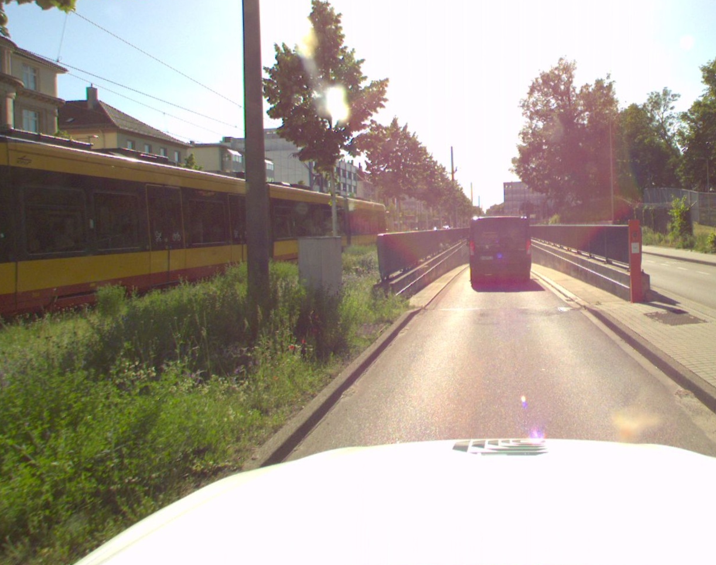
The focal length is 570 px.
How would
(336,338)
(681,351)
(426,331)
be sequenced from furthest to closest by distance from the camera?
(426,331), (336,338), (681,351)

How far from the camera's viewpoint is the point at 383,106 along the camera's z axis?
13.5 meters

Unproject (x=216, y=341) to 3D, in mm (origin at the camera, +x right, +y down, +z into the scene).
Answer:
(-1428, 607, 6802)

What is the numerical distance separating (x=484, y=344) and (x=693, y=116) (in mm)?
50916

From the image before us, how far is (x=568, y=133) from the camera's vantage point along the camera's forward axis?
62852 millimetres

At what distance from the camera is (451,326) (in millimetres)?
9374

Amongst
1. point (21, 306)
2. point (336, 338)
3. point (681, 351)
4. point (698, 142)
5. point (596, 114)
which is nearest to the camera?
point (681, 351)

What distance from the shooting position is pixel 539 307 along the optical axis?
11.2 m

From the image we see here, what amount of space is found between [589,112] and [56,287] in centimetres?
6121

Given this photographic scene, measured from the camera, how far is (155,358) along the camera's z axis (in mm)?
6214

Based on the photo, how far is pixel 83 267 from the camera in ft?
41.6

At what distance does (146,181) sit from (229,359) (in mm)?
9676

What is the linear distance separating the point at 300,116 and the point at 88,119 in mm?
58796

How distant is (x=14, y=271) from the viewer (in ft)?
36.6

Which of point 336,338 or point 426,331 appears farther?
point 426,331

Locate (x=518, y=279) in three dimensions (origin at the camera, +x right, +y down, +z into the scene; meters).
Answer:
(5.72, -0.05, 19.45)

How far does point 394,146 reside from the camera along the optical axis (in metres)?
22.5

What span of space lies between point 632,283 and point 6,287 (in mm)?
10941

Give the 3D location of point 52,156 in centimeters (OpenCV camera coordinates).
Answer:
(-541, -236, 1193)

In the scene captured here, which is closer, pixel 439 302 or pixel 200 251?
pixel 439 302

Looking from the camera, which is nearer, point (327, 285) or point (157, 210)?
point (327, 285)

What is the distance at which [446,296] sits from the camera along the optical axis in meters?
14.4

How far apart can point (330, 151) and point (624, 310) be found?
776cm
